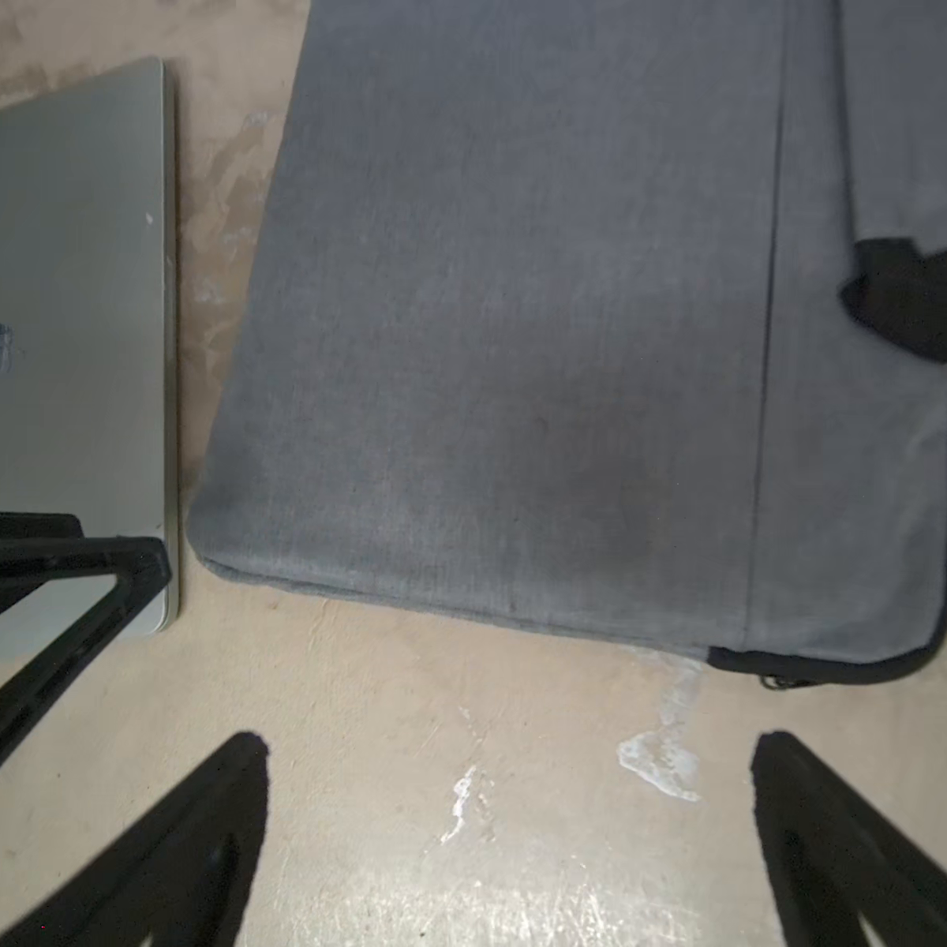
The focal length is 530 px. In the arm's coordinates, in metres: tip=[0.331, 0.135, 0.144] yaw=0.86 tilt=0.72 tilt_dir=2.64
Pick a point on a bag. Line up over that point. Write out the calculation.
Bag: at (627, 320)
Spot straight below the gripper: (571, 679)
Offset right in the image ≈ 0.028 m
Offset up in the image ≈ 0.130 m
Image right, in the arm's axes = (cos(yaw), sin(yaw)) = (cos(0.86), sin(0.86)) = (0.652, 0.758)
Image up, in the arm's axes = (-sin(yaw), cos(yaw)) = (-0.758, 0.652)
Move = offset right × image right + offset up × image up = 0.028 × (0.652, 0.758) + 0.130 × (-0.758, 0.652) = (-0.080, 0.106) m
Target = tip + move = (0.331, 0.135) + (-0.080, 0.106) = (0.251, 0.241) m
Length of the move = √((-0.080)² + 0.106²) = 0.133 m
Lined up before moving (within 0.02 m)? 0.133 ≥ 0.02, so no
